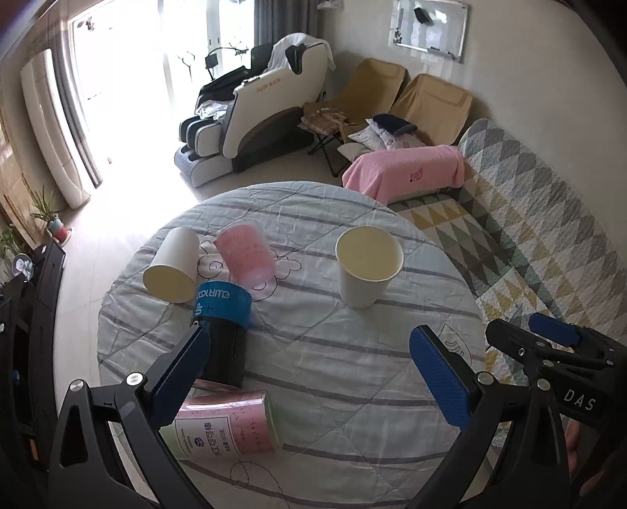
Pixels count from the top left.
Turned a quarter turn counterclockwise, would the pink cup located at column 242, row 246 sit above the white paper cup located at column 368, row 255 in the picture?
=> no
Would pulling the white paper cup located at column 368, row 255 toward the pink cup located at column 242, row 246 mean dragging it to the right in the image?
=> no
